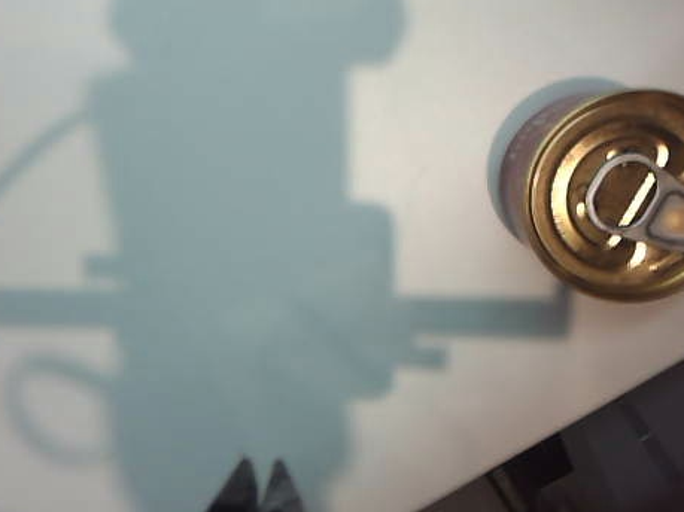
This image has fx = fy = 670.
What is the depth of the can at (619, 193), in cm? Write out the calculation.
Physical span ≈ 5.4 cm
Opposite edges: (619, 91), (619, 299)
Apparent span = 299 - 91 = 208 px
Distance = focal length · physical span / apparent span = 670 · 5.4 / 208 = 17.4 cm
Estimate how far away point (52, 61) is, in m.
0.209
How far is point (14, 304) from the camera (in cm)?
22.4
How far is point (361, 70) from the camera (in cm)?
20.4
